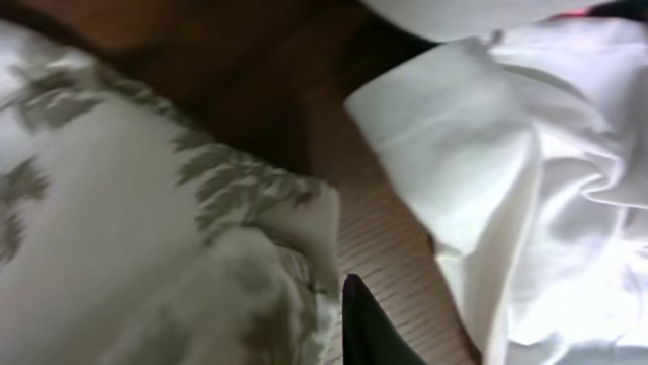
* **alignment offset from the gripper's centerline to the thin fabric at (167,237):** 57 millimeters left / 1 millimeter up.
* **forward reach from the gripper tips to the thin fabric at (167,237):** 30 millimeters.
